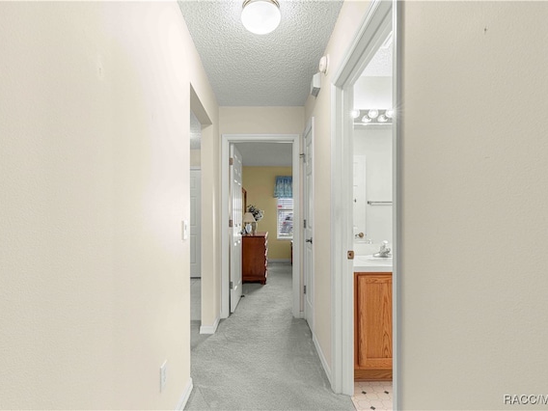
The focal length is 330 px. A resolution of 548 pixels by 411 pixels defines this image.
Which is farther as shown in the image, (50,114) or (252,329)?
(252,329)

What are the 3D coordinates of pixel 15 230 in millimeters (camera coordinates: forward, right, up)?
(654, -525, -50)

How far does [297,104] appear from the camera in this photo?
3.62 m

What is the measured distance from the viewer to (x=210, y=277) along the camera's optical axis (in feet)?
10.6

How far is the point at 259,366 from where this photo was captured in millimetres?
2525

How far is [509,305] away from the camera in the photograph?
2.17 feet

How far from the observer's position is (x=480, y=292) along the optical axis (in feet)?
2.45

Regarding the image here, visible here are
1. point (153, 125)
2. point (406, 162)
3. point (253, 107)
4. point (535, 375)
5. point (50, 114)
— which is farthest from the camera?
point (253, 107)

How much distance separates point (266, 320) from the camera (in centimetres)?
360

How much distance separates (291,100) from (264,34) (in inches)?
58.6

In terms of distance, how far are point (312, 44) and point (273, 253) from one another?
5912mm

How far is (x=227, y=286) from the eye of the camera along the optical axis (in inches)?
144

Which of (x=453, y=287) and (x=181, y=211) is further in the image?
(x=181, y=211)

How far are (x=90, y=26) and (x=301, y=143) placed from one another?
9.57 ft

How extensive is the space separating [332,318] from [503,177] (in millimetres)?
1746

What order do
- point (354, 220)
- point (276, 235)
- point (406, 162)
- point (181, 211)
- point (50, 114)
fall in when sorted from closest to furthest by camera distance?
point (50, 114) → point (406, 162) → point (181, 211) → point (354, 220) → point (276, 235)

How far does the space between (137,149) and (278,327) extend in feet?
8.64

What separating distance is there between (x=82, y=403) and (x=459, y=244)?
109 cm

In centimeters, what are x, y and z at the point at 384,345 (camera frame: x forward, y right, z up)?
(226, 76, -96)

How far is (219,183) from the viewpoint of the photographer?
3.60m

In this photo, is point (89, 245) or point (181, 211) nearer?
point (89, 245)

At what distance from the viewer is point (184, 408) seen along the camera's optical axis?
1.98 m

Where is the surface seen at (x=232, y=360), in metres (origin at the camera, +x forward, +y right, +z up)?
(2.63, -0.34, -1.25)
